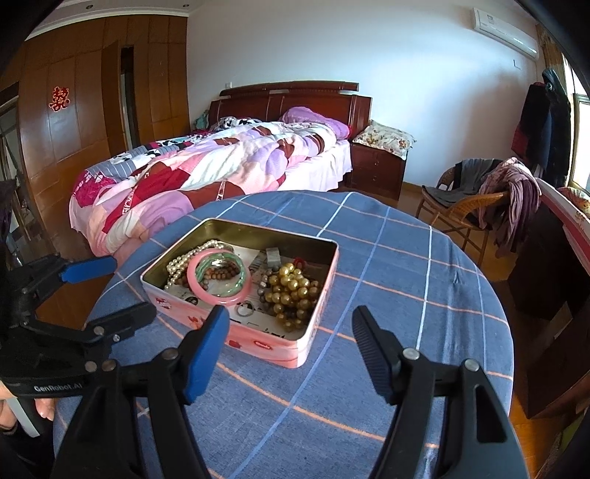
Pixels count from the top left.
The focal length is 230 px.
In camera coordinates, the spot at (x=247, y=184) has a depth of 755mm.
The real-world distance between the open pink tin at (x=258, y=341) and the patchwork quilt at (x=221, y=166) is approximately 824mm.
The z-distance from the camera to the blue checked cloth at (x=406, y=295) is 255mm.
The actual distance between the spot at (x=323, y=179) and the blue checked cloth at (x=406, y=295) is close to 1316mm.
